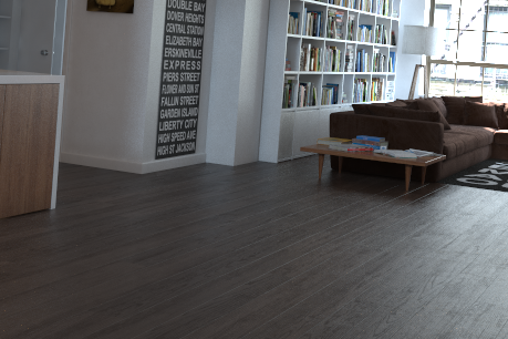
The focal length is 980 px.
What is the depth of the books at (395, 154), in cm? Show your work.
Opposite edges: (373, 152), (417, 155)
True span ≈ 38.4 cm
Span in the image = √((417 - 373)² + (155 - 152)²) = 44 px
Depth = focal length × true span / span in the image = 980 × 38.4 / 44 = 855.3 cm
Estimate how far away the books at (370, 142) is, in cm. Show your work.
Opposite edges: (353, 140), (387, 144)
True span ≈ 32.5 cm
Span in the image = √((387 - 353)² + (144 - 140)²) = 34 px
Depth = focal length × true span / span in the image = 980 × 32.5 / 34 = 936.8 cm
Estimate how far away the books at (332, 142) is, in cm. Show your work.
Opposite edges: (316, 141), (351, 142)
True span ≈ 33.5 cm
Span in the image = √((351 - 316)² + (142 - 141)²) = 35 px
Depth = focal length × true span / span in the image = 980 × 33.5 / 35 = 938.0 cm
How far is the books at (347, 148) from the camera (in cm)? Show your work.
Opposite edges: (327, 148), (374, 148)
True span ≈ 42.2 cm
Span in the image = 374 - 327 = 47 px
Depth = focal length × true span / span in the image = 980 × 42.2 / 47 = 879.9 cm
